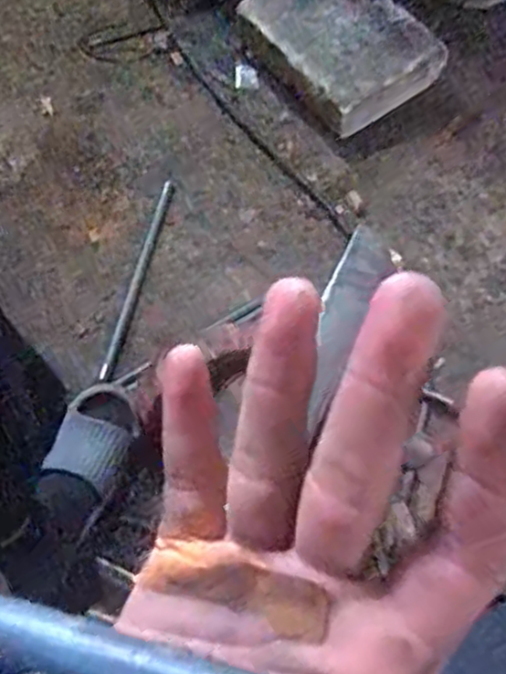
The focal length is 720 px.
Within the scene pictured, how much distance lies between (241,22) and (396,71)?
26.6 centimetres

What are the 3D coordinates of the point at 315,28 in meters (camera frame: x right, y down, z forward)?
(0.095, -0.477, 1.129)

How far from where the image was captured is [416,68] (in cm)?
111.6

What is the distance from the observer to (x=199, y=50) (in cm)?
121.1

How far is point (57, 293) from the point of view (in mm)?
1037

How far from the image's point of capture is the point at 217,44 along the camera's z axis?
1204mm

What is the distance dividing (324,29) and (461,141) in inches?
10.90

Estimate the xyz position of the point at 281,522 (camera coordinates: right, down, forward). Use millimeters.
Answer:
(7, 48, 186)

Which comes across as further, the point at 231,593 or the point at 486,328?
the point at 486,328

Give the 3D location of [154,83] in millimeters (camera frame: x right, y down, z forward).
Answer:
(-164, -422, 1197)

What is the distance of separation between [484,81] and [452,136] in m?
0.122

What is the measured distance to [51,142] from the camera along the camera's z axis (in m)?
1.152

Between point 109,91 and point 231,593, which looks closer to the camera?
point 231,593

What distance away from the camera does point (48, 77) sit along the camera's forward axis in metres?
1.222

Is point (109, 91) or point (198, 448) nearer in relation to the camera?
point (198, 448)

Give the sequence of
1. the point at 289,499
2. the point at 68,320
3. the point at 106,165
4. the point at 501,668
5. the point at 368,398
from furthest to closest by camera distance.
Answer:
the point at 106,165, the point at 68,320, the point at 501,668, the point at 289,499, the point at 368,398

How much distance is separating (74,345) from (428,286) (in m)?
0.905

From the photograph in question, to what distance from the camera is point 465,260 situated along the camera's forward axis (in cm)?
109.4

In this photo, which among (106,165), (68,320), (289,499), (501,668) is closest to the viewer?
(289,499)

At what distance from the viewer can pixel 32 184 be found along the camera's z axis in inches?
44.06

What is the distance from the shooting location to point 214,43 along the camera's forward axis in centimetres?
120.5

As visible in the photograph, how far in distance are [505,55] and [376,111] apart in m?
0.268

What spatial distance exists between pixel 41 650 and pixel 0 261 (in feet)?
3.050
